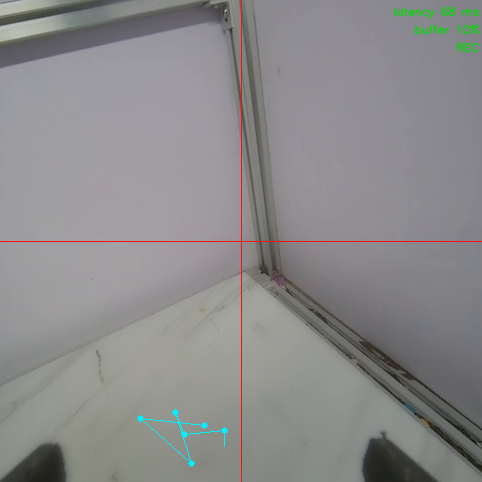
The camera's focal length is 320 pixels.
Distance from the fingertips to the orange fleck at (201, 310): 41.6 centimeters.
